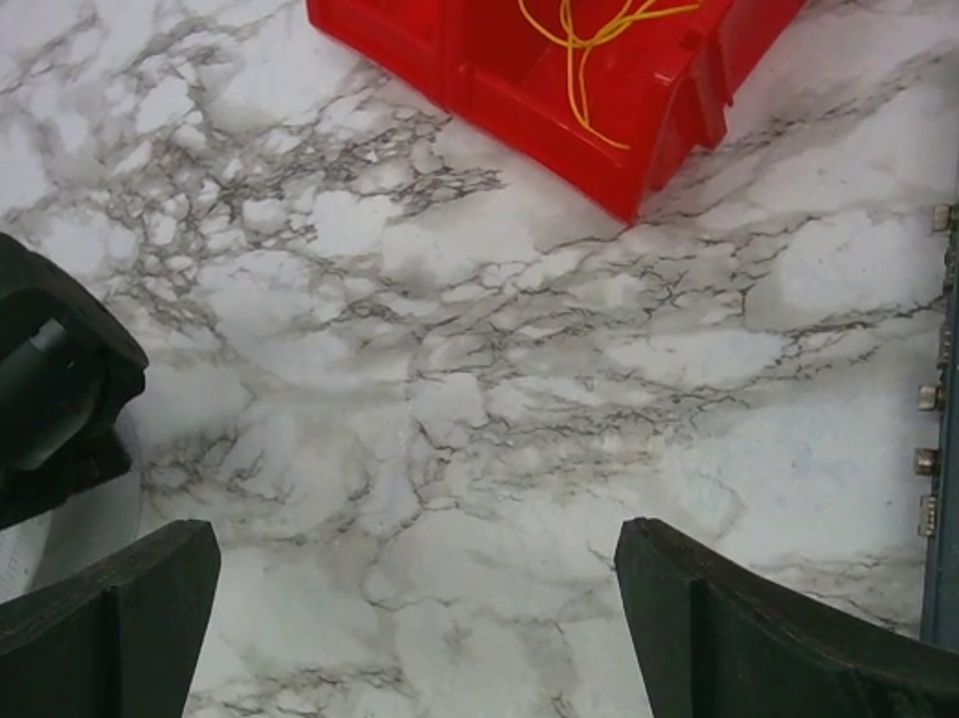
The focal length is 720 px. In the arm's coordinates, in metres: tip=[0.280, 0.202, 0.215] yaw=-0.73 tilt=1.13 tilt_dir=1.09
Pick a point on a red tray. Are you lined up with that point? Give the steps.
Red tray: at (662, 83)
Spot straight below the gripper: (642, 561)
Error right in the image ≈ 0.039 m
Error up in the image ≈ 0.171 m
Image right, in the arm's axes = (cos(yaw), sin(yaw)) = (cos(-0.73), sin(-0.73)) = (0.745, -0.667)
Image up, in the arm's axes = (-sin(yaw), cos(yaw)) = (0.667, 0.745)
Move = error right × image right + error up × image up = 0.039 × (0.745, -0.667) + 0.171 × (0.667, 0.745) = (0.143, 0.101) m
Target = tip + move = (0.280, 0.202) + (0.143, 0.101) = (0.423, 0.303) m
Distance to move = √(0.143² + 0.101²) = 0.175 m
Lined up (within 0.02 m)? 0.175 ≥ 0.02, so no
